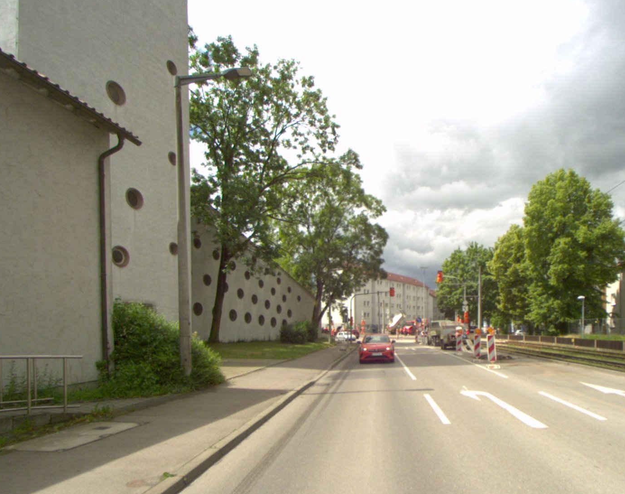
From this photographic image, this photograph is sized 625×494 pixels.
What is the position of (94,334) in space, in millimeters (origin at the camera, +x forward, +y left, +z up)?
(9965, 4778, -2056)

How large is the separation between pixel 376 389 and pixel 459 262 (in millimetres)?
54526

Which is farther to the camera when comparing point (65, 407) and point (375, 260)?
point (375, 260)

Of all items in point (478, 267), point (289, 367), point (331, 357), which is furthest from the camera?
point (478, 267)

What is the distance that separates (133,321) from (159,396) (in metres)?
2.27

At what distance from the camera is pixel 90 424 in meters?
6.93

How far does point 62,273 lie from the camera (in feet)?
31.2

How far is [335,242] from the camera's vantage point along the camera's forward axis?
161 ft

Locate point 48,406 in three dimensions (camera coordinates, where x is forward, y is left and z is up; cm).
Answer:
(780, 465, -290)

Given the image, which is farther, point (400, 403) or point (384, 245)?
point (384, 245)

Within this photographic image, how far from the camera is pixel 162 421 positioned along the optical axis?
7.39 m

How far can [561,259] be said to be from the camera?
36646 millimetres

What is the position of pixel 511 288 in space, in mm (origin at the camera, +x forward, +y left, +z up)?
(47353, -24550, -4734)

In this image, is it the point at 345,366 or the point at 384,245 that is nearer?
the point at 345,366

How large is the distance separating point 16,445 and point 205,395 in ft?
14.8

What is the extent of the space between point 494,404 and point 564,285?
117ft

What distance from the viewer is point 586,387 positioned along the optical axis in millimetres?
9474

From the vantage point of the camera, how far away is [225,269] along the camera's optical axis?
102 ft

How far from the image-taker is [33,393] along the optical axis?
821cm

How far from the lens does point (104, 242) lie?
10.7 metres

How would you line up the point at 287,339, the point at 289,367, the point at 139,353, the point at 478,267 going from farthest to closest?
the point at 478,267
the point at 287,339
the point at 289,367
the point at 139,353

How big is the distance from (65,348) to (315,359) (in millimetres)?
14000

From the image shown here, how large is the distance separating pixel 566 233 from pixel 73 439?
4216 cm
